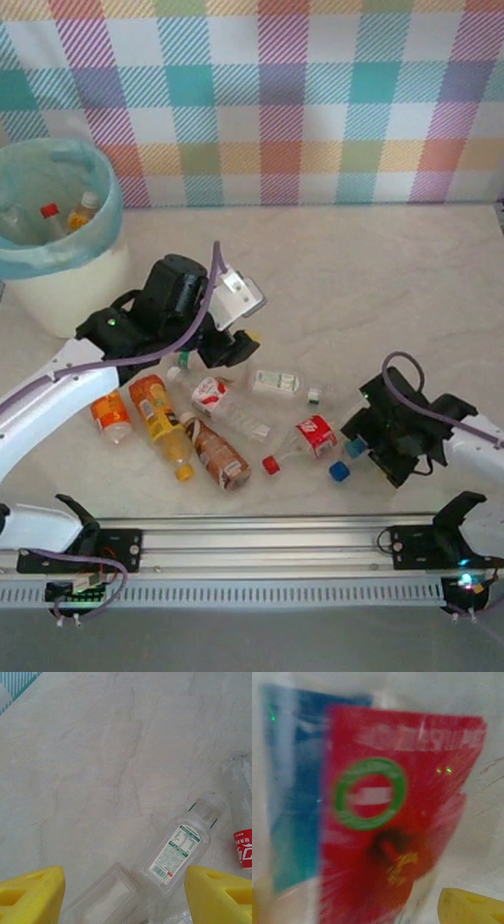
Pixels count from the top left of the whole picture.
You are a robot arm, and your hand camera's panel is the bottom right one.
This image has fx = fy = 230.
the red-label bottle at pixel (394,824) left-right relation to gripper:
right
